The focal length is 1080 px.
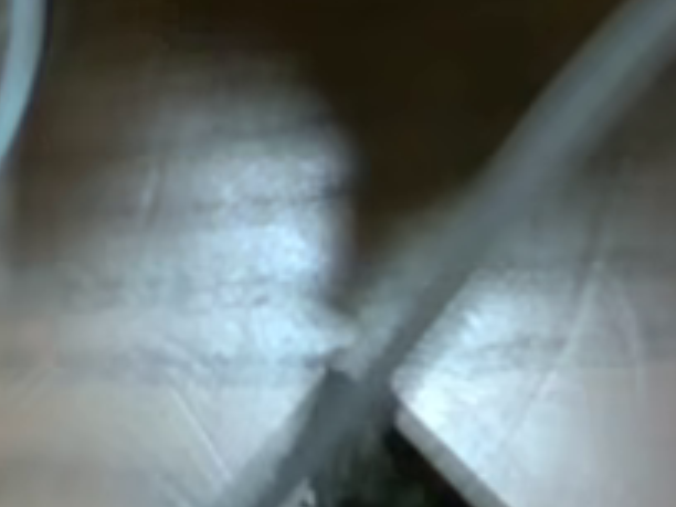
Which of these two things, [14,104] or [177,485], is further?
[177,485]

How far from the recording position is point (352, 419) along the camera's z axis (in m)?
0.118

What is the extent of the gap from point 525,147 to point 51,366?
54 mm

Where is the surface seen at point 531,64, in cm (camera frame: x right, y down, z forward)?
(1.6, -1.6, 9.7)

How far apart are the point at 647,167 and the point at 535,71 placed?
13 mm

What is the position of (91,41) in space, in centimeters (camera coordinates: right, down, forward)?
(-2.3, -1.9, 9.6)

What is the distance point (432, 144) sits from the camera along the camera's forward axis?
0.331 feet

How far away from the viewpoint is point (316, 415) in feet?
0.387

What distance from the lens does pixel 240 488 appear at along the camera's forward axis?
0.407 feet

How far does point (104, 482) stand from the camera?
0.125 meters

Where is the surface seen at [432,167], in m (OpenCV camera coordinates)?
(0.008, -0.008, 0.102)

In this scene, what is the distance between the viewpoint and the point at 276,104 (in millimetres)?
99

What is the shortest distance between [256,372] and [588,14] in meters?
0.048

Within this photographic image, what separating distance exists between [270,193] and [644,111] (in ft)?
0.109

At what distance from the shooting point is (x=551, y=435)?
118 millimetres

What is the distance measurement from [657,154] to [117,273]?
0.169 feet

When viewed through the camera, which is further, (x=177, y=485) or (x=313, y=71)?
(x=177, y=485)

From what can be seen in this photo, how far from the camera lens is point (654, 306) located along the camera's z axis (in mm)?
109

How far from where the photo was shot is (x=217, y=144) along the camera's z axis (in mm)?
102
